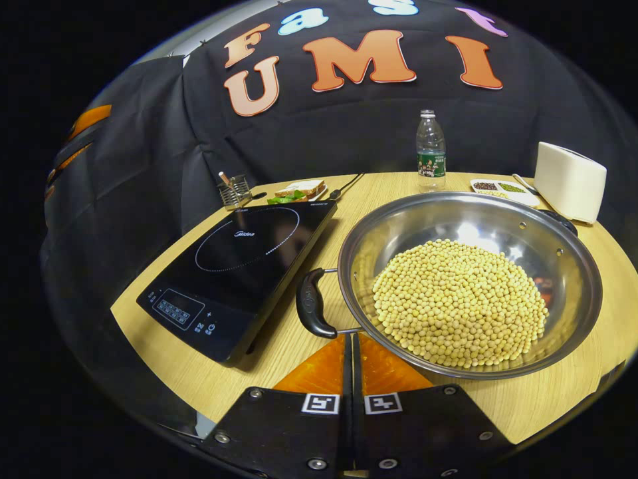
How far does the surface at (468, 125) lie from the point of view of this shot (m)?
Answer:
0.468
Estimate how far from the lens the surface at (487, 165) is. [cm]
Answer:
51.9
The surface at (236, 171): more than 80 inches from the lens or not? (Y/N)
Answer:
N
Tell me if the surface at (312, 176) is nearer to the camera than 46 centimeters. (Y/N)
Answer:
N
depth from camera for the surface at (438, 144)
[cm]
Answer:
33.0
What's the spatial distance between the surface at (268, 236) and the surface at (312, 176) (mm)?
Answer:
547
